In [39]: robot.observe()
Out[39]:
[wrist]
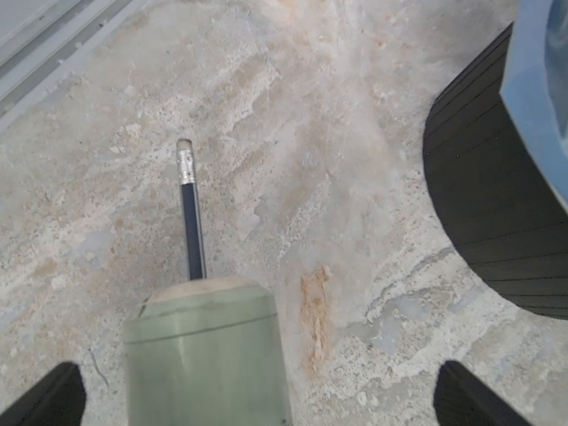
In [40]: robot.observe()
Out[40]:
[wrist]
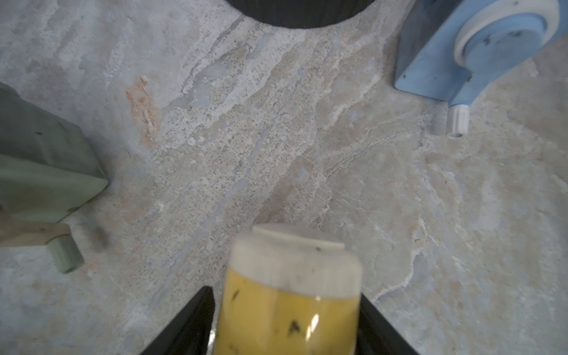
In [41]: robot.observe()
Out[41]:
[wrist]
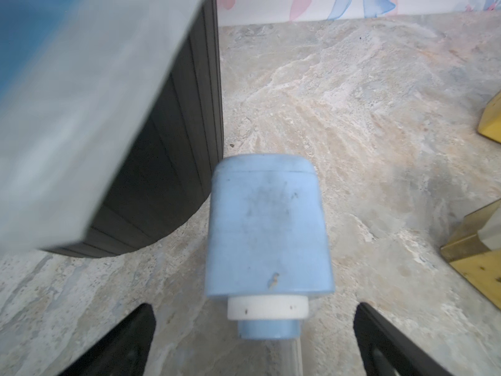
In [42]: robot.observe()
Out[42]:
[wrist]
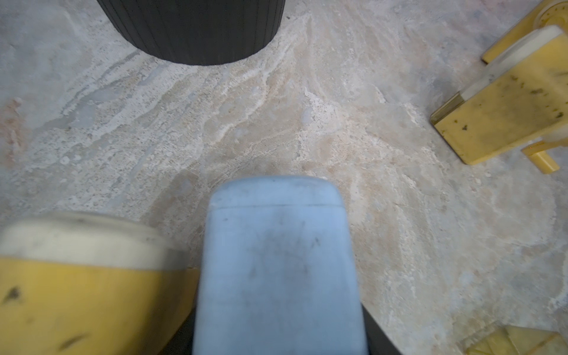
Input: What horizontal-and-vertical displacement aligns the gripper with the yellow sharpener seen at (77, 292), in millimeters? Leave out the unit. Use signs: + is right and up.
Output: (-54, +40)
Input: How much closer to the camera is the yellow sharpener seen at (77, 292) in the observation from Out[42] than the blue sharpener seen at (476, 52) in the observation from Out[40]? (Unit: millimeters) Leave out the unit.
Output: 48
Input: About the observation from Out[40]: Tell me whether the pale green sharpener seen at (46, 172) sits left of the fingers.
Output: yes
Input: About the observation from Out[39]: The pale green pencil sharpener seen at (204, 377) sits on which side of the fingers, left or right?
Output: left
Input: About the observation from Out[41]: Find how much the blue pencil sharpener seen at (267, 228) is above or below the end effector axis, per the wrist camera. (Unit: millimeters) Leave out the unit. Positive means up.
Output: +36
